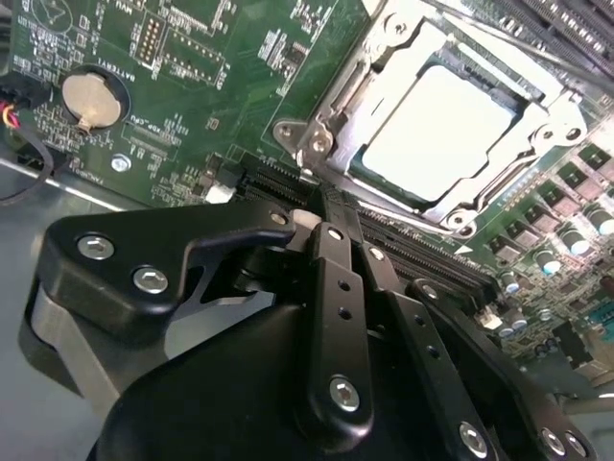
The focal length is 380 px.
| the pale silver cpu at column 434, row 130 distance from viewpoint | 0.14 m. |
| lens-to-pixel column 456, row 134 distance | 0.14 m. |
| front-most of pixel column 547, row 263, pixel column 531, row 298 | Pixel column 547, row 263. |
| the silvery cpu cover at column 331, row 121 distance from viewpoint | 0.14 m. |
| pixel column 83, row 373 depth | 0.07 m. |
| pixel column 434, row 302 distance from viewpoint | 0.11 m. |
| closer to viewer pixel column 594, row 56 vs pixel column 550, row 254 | Pixel column 594, row 56. |
